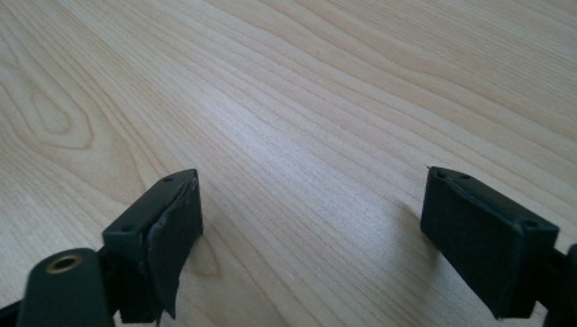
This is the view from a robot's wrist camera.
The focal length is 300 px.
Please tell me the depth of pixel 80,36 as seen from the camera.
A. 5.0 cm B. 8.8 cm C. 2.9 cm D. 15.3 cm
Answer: D.
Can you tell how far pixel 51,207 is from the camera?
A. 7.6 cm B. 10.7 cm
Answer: B.
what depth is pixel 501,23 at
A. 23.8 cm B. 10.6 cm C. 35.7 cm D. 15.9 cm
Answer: D.
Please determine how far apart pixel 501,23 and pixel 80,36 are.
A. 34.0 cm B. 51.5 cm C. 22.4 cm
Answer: C.
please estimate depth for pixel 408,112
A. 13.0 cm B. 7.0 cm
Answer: A.
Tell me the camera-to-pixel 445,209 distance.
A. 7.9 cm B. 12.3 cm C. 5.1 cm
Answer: A.
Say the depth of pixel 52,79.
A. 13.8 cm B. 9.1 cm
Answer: A.
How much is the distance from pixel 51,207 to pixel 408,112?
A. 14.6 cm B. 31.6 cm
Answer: A.
